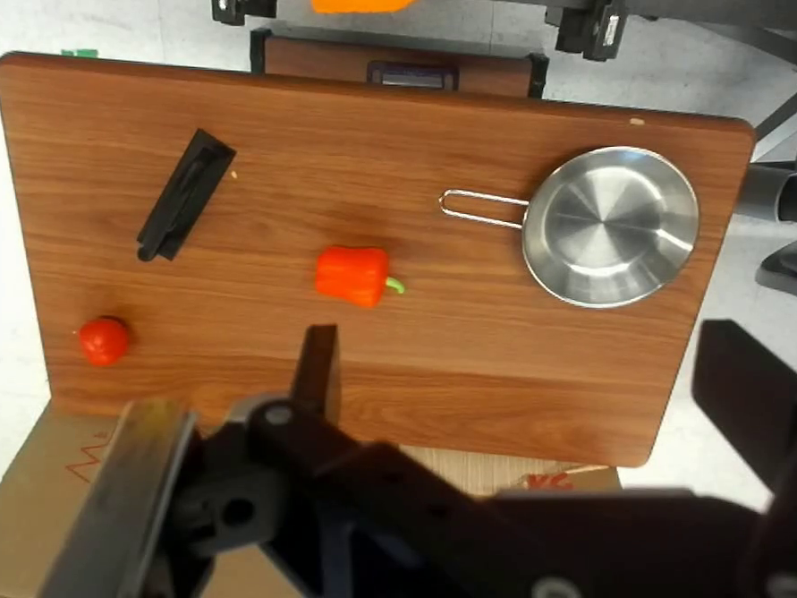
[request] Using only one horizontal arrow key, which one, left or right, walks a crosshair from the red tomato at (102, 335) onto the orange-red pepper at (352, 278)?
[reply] right
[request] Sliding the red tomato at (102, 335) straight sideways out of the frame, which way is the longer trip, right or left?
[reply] right
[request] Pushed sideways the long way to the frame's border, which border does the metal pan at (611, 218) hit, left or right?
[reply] left
